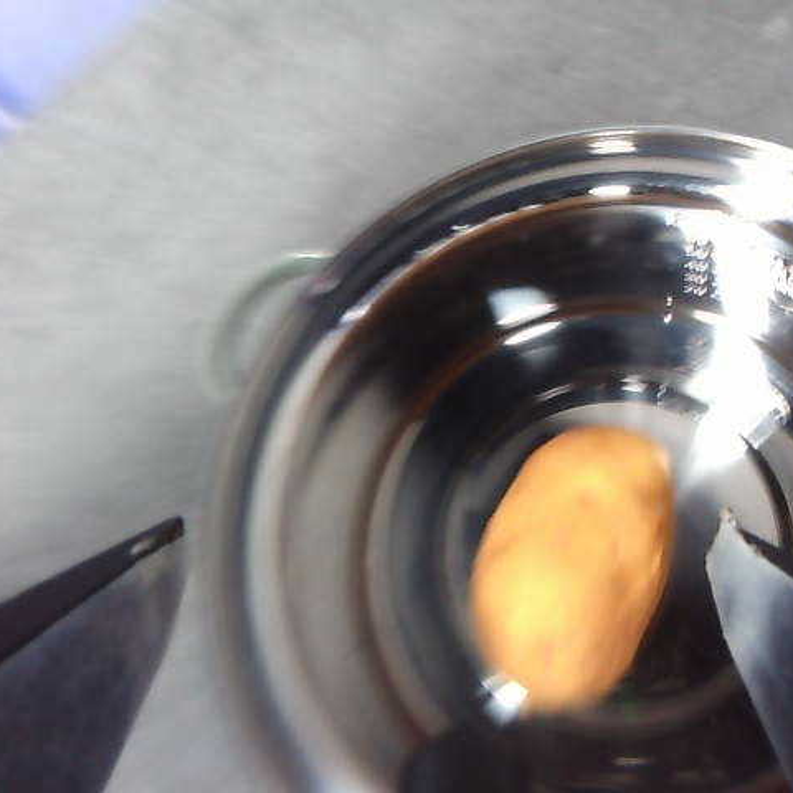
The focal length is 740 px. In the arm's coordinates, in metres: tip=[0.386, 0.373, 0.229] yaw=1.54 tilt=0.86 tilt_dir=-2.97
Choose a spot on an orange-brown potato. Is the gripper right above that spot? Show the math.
Orange-brown potato: pixel (572, 564)
Where the gripper would land: (529, 632)
Error right in the image ≈ 0.014 m
Error up in the image ≈ 0.018 m
Image right, in the arm's axes = (cos(yaw), sin(yaw)) = (cos(1.54), sin(1.54)) = (0.031, 1.000)
Image up, in the arm's axes = (-sin(yaw), cos(yaw)) = (-1.000, 0.031)
Move = error right · image right + error up · image up = 0.014 · (0.031, 1.000) + 0.018 · (-1.000, 0.031) = (-0.018, 0.015) m
Goal = tip + move = (0.386, 0.373) + (-0.018, 0.015) = (0.368, 0.388) m
Distance to move = √((-0.018)² + 0.015²) = 0.023 m
Lined up (within 0.02 m)? 0.023 ≥ 0.02, so no
